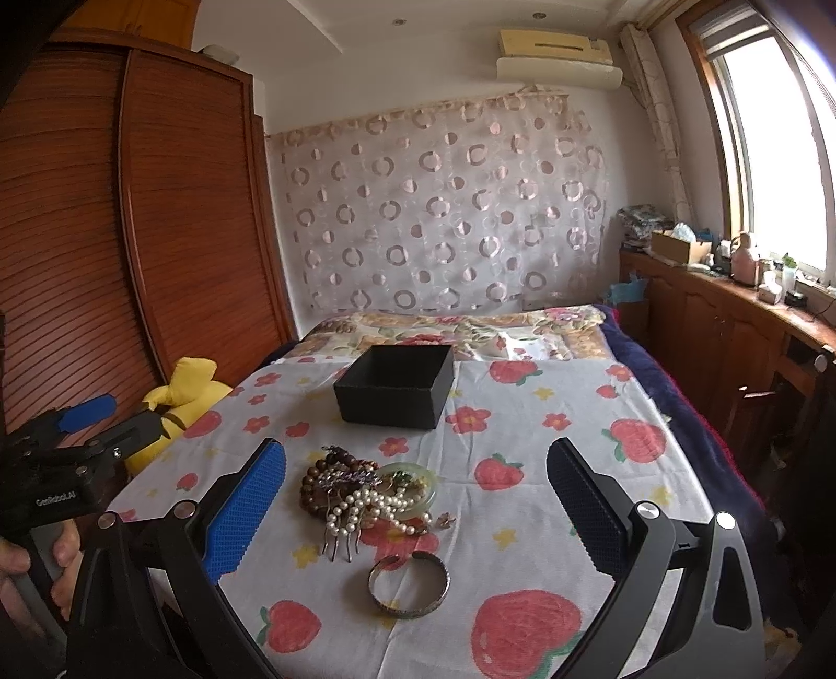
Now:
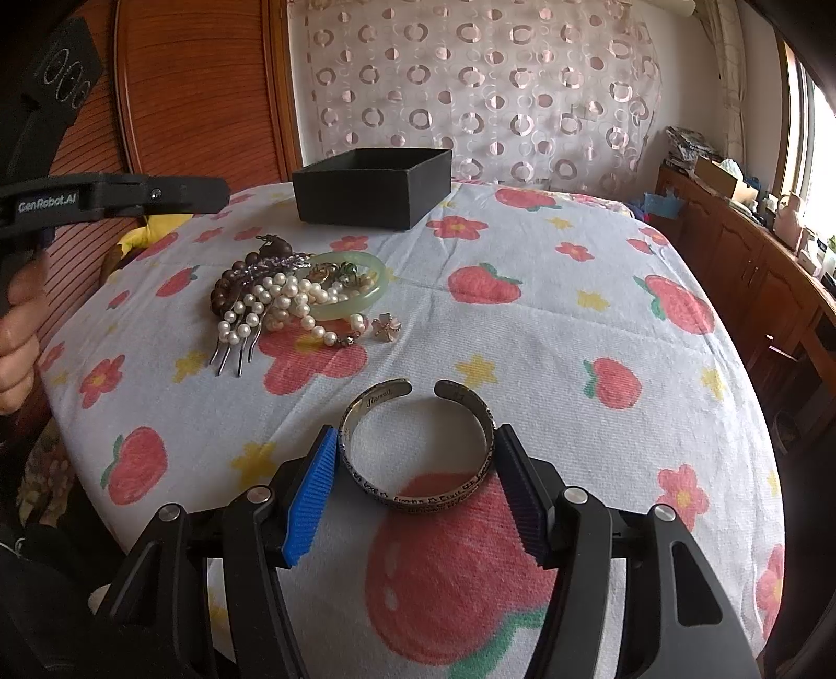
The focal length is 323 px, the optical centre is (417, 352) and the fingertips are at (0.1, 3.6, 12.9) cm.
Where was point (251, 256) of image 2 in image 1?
[320, 463]
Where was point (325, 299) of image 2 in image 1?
[400, 505]
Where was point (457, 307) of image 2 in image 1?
[485, 495]
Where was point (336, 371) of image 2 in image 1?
[422, 551]
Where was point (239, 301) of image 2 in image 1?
[335, 506]
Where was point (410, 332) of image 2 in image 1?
[460, 519]
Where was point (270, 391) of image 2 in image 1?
[382, 570]
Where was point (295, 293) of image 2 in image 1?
[382, 506]
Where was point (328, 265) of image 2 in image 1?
[390, 475]
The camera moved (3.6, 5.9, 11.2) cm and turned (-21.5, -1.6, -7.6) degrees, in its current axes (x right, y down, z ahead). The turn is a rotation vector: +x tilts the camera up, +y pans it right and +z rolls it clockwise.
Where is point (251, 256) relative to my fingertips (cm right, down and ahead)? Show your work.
Match in image 1: (320, 463)
Lens distortion: too large to triangulate
Estimated depth ≈ 23.4 cm
Right of the camera ≈ -13.8 cm
Down from the camera ≈ -8.0 cm
Offset = (right, down, depth) − fingertips = (-13.8, -8.0, 23.4) − (0.1, 3.6, 12.9) = (-13.9, -11.6, 10.5) cm
Is that point where the fingertips would close? no
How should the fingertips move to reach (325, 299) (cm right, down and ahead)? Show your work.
Match in image 1: (400, 505)
Lens distortion: small
With the camera's turn undone = (400, 505) rotated by (21.5, 1.6, 7.6) degrees = (400, 371)
Parallax in x = 400 − 325 = 75 px
Pixels from centre = 400 − 417 = -17 px
Depth = (focal length × move right − pixels from centre × move ahead) / parallax = (323 × 3.6 − (-17) × 11.2) / 75 = (1162.8 − (-190.4)) / 75 = 1353.2 / 75 = 18.0 cm
Right of the camera ≈ -5.3 cm
Down from the camera ≈ -3.1 cm
Offset = (right, down, depth) − fingertips = (-5.3, -3.1, 18.0) − (0.1, 3.6, 12.9) = (-5.4, -6.7, 5.1) cm
Is that point where the fingertips would close? no
